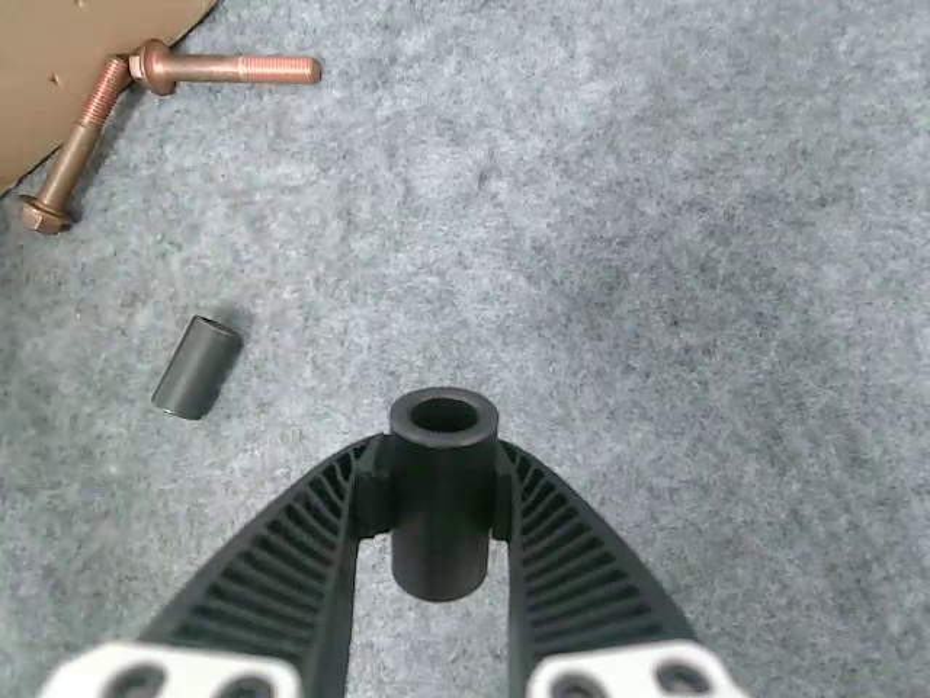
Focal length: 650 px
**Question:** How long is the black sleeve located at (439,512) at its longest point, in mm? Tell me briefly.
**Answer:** The longest side of the black sleeve located at (439,512) is approximately 42 millimeters.

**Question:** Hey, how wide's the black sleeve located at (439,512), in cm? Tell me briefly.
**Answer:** Side to side, the width of the black sleeve located at (439,512) is about 2 centimeters.

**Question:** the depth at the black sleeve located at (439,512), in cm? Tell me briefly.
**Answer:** In camera coordinates, the black sleeve located at (439,512) has a depth of 12 centimeters.

